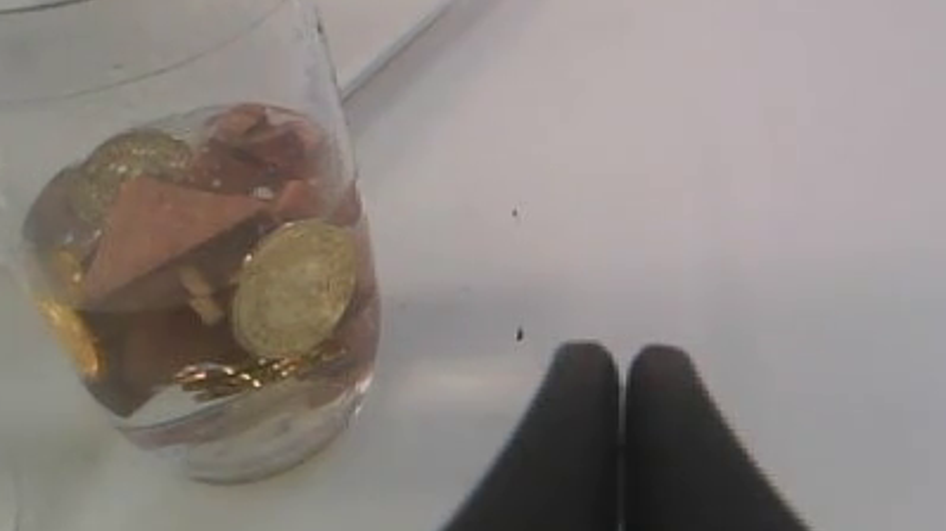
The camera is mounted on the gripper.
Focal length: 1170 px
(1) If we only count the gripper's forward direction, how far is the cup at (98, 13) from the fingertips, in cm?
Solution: 12.0
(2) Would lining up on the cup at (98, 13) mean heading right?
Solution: No.
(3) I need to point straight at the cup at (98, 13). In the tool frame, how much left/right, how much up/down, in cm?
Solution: 9.7 left and 2.0 up
